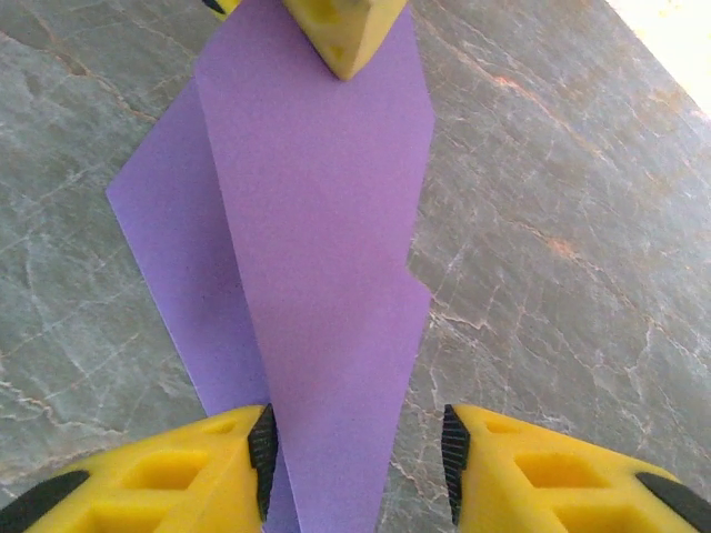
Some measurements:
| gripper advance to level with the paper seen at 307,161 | 3.6cm |
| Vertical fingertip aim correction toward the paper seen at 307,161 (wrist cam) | Up |
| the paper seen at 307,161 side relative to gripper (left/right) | Left |
